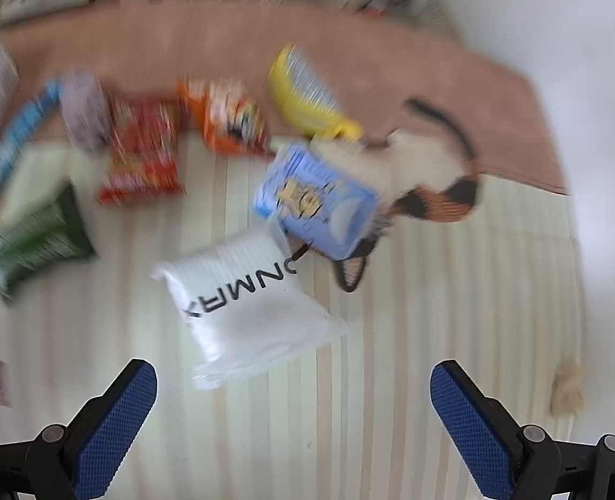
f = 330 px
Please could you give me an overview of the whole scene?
Several colourful packets and other small items are spread over a light surface, with a white pouch near the middle. Behind it is a blue packet beside a cat-like figure in white, orange and black. The two fingers of a gripper reach in from the bottom corners.

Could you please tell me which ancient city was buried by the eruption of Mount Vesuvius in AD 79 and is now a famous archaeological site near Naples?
Pompeii was buried by the eruption of Mount Vesuvius in AD 79.

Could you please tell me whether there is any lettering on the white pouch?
Yes, there is black lettering.

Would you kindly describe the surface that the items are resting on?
They are on a pale striped surface with a brownish-pink band along the far side.

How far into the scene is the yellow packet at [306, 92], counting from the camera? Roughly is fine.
30 cm

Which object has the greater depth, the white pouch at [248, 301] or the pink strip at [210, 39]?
the pink strip

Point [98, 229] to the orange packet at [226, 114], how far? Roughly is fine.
16 cm

